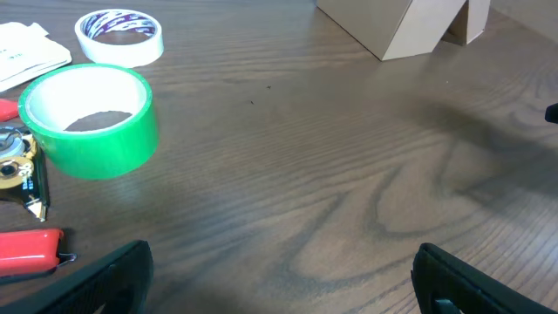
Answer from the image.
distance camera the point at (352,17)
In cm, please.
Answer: 52.8 centimetres
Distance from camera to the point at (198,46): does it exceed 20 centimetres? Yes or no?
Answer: yes
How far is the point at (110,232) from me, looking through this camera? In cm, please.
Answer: 23.7 centimetres
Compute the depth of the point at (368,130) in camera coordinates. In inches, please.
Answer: 15.5 inches
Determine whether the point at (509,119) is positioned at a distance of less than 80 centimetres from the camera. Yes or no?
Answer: yes
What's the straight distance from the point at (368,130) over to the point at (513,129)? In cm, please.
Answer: 25.8 centimetres
